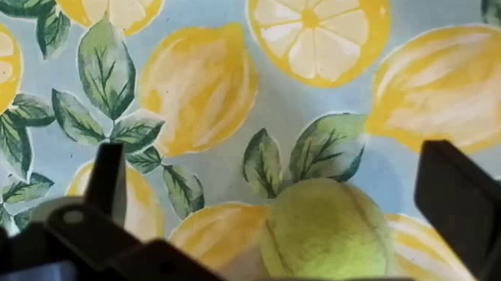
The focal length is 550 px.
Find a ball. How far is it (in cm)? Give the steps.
Pixel: (325, 232)
Edge pixels: (266, 226), (390, 233)
Size in pixels = √((390 - 266)² + (233 - 226)²) = 124 px
Actual size ≈ 5.9 cm
Depth = focal length × actual size / size in pixels = 550 × 5.9 / 124 = 26.2 cm
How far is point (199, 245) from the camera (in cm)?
34.0
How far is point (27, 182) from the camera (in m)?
0.37
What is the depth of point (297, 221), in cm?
26.2
